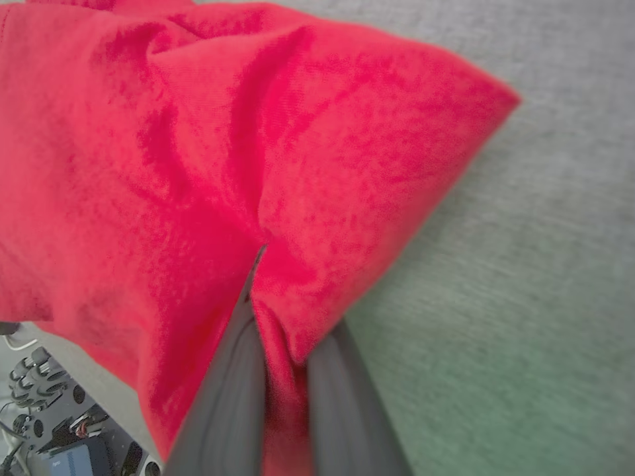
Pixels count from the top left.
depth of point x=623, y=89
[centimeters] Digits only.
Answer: 9
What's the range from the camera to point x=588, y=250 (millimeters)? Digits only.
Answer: 87
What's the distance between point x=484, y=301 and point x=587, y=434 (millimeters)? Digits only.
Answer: 41
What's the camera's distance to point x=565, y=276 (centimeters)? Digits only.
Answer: 9
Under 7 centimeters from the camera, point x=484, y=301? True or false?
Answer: false
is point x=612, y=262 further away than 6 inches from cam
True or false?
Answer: false
